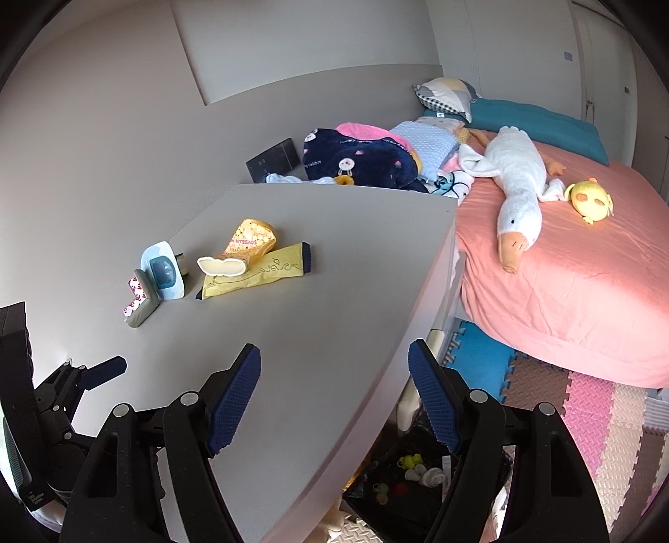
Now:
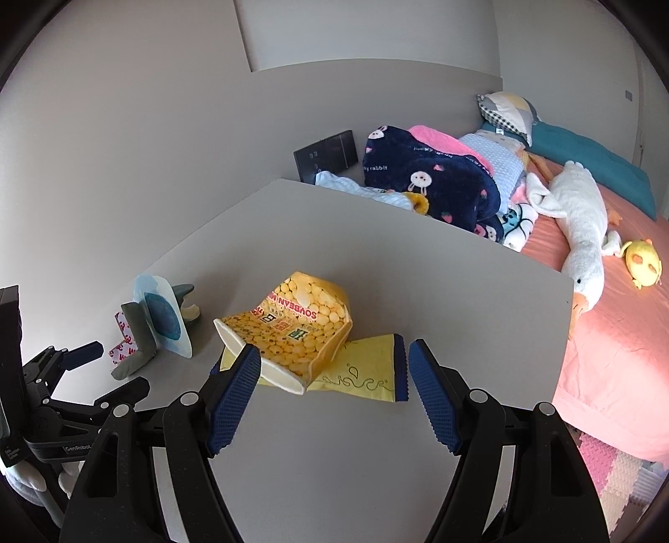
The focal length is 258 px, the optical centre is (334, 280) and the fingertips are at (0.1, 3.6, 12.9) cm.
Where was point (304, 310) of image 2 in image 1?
[249, 241]
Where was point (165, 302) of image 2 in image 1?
[166, 259]
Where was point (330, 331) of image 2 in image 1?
[263, 245]
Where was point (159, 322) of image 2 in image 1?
[161, 277]
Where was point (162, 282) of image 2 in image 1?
[164, 245]
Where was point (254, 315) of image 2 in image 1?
[222, 256]
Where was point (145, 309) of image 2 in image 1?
[150, 273]
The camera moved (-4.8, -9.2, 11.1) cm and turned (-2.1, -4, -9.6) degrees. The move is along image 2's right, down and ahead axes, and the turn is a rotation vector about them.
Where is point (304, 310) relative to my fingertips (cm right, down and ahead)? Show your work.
Match in image 1: (249, 241)
Lens distortion: small
Corrected for the turn = (249, 241) rotated by (2.1, 4, 9.6) degrees = (276, 220)
Shift in y = 220 - 310 = -90 px
Pixels from centre = 220 - 280 = -60 px
Depth = (focal length * move down - pixels from centre * move ahead) / shift = (258 * (-9.2) - (-60) * 11.1) / (-90) = (-2373.6 - (-666)) / (-90) = -1707.6 / (-90) = 19.0 cm
Right of the camera = (x - centre x) * depth / focal length = (304 - 334) * 19.0 / 258 = -2.2 cm
Down from the camera = (y - centre y) * depth / focal length = (310 - 280) * 19.0 / 258 = 2.2 cm
From the fingertips = (right, down, depth) - fingertips = (-2.2, 2.2, 19.0) - (0.1, 3.6, 12.9) = (-2.3, -1.4, 6.1) cm
Between the fingers? no
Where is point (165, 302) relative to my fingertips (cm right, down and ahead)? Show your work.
Match in image 1: (166, 259)
Lens distortion: too large to triangulate
Estimated depth: about 18.5 cm
Right of the camera: about -14.4 cm
Down from the camera: about 1.9 cm
From the fingertips = (right, down, depth) - fingertips = (-14.4, 1.9, 18.5) - (0.1, 3.6, 12.9) = (-14.5, -1.7, 5.6) cm
Between the fingers? no
